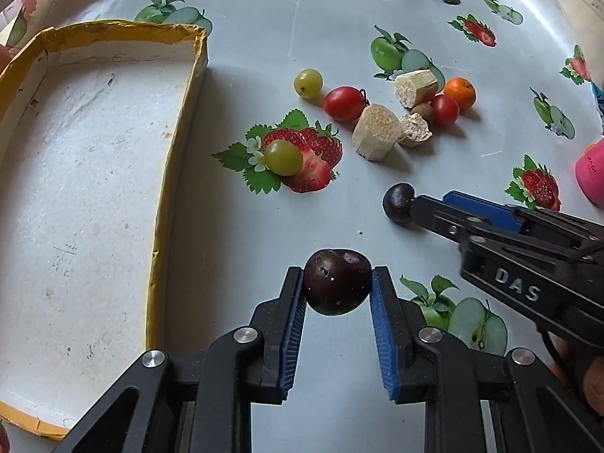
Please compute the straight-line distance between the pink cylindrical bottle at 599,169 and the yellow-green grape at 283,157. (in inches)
14.4 inches
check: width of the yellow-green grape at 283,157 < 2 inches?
Yes
